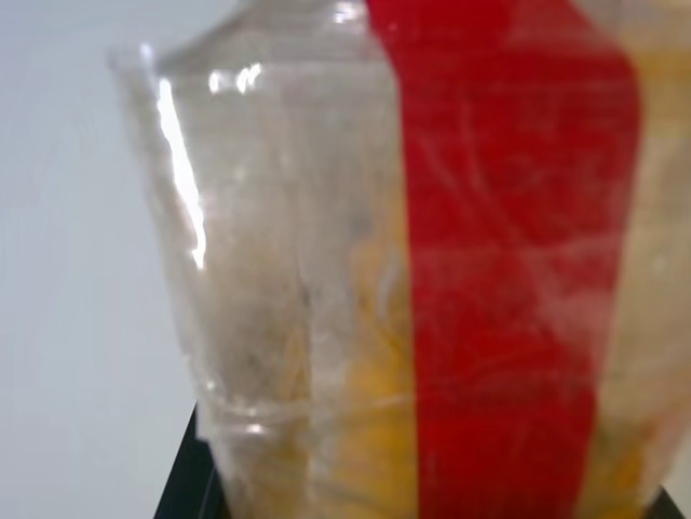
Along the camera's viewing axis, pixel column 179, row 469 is 65 millimeters out.
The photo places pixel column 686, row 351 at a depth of 193 millimeters.
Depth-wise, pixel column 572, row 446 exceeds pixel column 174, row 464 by 23 millimeters.
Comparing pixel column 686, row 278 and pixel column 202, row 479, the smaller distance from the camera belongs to pixel column 202, row 479.
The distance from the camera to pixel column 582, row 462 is 81 millimeters.
